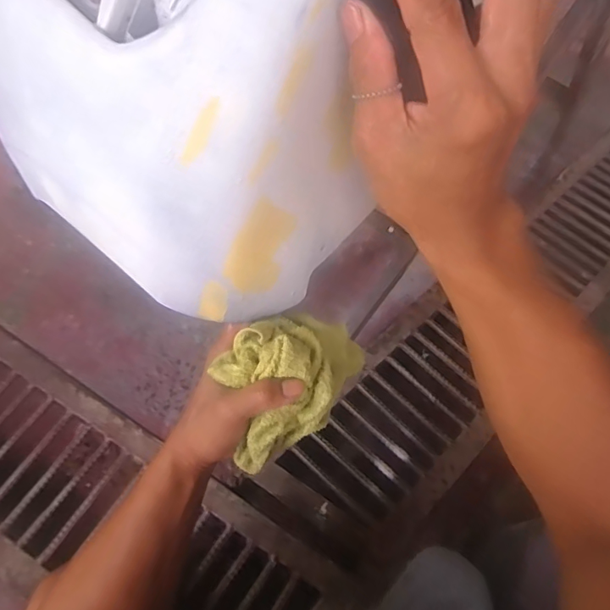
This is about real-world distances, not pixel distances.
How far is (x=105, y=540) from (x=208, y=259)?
23.9 cm

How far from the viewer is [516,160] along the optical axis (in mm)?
1367

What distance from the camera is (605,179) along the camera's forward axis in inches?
57.03

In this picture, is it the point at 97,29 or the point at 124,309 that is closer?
the point at 97,29

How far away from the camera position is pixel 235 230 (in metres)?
0.300

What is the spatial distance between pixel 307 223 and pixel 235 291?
7.2 cm

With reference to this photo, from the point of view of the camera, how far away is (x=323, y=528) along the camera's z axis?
0.906 metres

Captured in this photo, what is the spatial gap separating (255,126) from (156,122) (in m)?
0.060

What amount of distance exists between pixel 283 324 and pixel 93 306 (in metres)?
0.877

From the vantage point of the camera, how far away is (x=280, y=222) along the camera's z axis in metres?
0.310

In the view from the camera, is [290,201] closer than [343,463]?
Yes

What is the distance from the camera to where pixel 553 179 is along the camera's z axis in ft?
4.529

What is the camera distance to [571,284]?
1237 millimetres

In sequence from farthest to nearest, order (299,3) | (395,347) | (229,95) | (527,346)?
(395,347)
(527,346)
(229,95)
(299,3)

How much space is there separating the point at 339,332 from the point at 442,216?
7.41 inches

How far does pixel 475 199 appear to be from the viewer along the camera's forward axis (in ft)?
0.792

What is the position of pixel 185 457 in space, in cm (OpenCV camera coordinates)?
(-9.6, 12.2, 37.9)

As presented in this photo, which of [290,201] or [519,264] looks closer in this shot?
[519,264]

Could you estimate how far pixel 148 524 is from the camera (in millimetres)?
376

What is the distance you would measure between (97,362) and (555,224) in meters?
1.253

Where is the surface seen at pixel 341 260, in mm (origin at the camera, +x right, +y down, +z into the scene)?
(91, -112, 1197)

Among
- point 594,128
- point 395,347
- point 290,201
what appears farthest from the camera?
point 594,128

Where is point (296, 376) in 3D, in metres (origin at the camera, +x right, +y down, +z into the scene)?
(-0.006, 0.054, 0.360)
